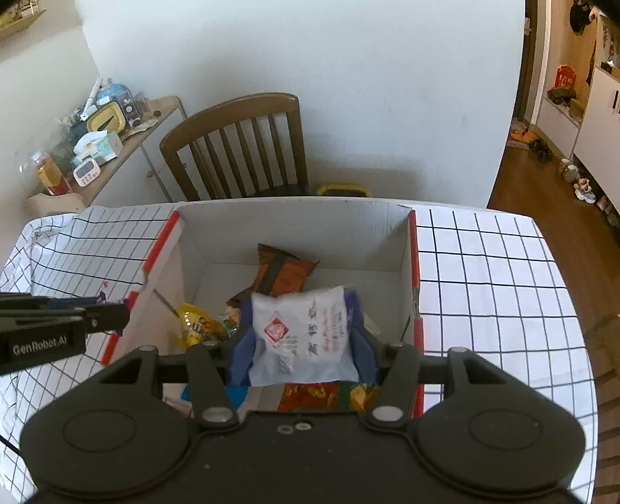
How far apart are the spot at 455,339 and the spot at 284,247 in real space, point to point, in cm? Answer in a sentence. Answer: As the crow flies, the spot at 455,339 to the spot at 284,247 is 23.2 cm.
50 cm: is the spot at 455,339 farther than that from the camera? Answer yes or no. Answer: No.
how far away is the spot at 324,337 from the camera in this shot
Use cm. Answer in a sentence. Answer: The spot at 324,337 sits 13.6 cm from the camera.
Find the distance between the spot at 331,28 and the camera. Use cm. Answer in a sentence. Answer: The depth of the spot at 331,28 is 67.9 cm.
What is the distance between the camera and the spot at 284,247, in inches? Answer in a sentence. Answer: Seen from the camera, the spot at 284,247 lies at a depth of 13.9 in.
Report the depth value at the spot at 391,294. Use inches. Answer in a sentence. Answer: From the viewpoint of this photo, the spot at 391,294 is 13.2 in away.
